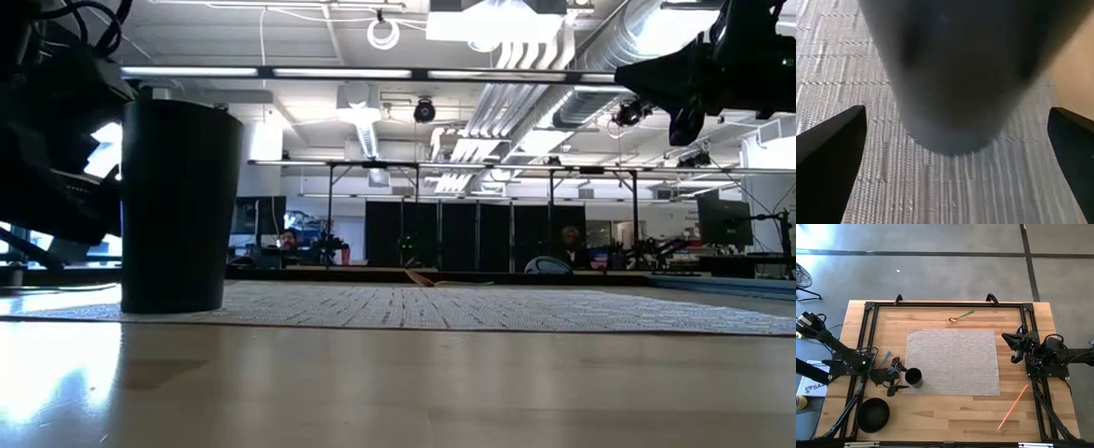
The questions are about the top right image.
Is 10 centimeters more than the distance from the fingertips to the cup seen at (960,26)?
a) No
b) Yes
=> b
